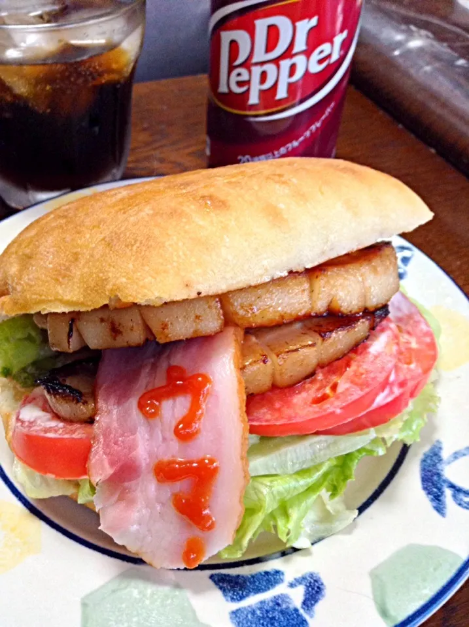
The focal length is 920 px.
<question>How long is the cooked bacon seen at column 237, row 305 from one end to the other? No need to be exact.</question>
<answer>11 cm</answer>
<question>How long is the hot sauce drizzle seen at column 187, row 467 from one end to the other? No need to be exact.</question>
<answer>6 cm</answer>
<question>At what distance from the camera does the red tomato seen at column 384, row 396 appear? No need to be exact.</question>
<answer>30 cm</answer>
<question>Distance, the red tomato seen at column 384, row 396 to the hot sauce drizzle seen at column 187, row 467? No need to be exact.</question>
<answer>7 cm</answer>
